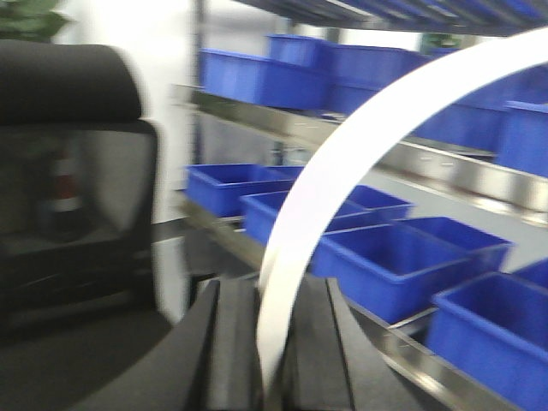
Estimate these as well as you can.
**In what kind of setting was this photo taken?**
An indoor workspace with storage shelving

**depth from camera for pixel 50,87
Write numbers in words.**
eighty-seven centimetres

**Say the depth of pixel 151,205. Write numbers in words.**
one hundred nine centimetres

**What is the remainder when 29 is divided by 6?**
The remainder when 29 is divided by 6 is 5.

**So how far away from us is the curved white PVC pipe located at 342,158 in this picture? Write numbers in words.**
ten centimetres

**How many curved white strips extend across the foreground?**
One

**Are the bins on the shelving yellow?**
No, they are not.

